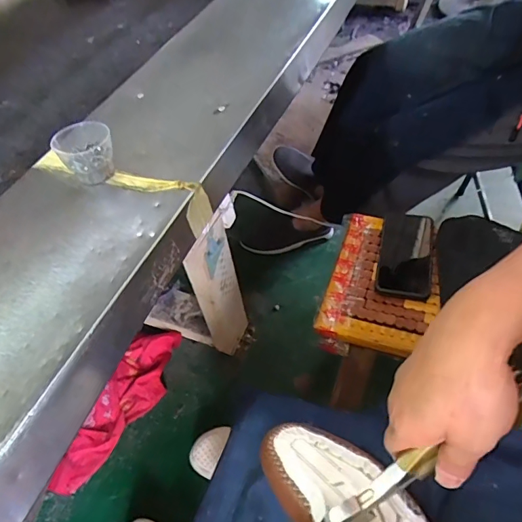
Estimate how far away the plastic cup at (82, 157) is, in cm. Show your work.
Opposite edges: (50, 148), (112, 148)
Physical size ~ 7.2 cm
Apparent size = 112 - 50 = 62 px
Focal length ~ 440 px
Distance = focal length * physical size / apparent size = 440 * 7.2 / 62 = 51.1 cm
